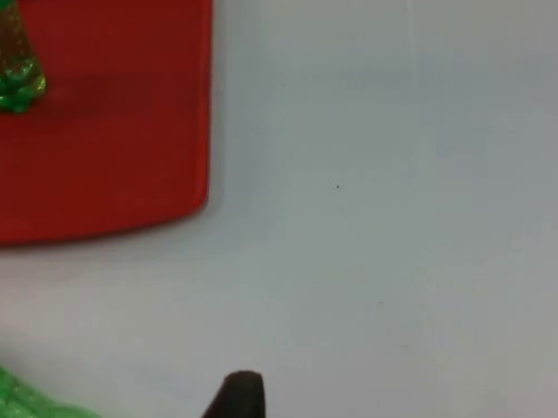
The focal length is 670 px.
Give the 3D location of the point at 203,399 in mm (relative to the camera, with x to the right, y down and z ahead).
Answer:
(-47, 118, 414)

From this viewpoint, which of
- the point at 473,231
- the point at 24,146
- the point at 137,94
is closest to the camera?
the point at 473,231

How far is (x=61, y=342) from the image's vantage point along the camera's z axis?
44.9 cm

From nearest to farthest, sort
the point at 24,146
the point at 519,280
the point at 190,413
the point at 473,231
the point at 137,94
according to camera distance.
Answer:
the point at 190,413
the point at 519,280
the point at 473,231
the point at 24,146
the point at 137,94

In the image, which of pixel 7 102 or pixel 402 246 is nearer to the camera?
pixel 402 246

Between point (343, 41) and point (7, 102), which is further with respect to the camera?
point (343, 41)

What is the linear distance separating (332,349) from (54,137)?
30.9cm

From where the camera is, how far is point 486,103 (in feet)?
1.919

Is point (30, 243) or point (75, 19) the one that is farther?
point (75, 19)

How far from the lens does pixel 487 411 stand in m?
0.399

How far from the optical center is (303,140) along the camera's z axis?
0.566 metres

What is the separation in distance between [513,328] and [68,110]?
412 millimetres

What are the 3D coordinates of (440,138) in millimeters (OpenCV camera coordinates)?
(133, -58, 559)

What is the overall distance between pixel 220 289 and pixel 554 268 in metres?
0.232

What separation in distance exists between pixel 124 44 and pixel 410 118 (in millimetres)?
288

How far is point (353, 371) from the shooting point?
0.421m

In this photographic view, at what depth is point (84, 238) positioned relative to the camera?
50.7cm

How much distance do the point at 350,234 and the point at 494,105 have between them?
192mm

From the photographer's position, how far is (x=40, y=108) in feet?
1.996

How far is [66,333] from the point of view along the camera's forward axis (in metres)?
0.453

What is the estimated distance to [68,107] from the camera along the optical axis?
608 millimetres

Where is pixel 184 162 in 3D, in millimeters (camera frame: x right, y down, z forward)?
(-77, -38, 553)

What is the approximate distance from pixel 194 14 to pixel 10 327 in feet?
1.236
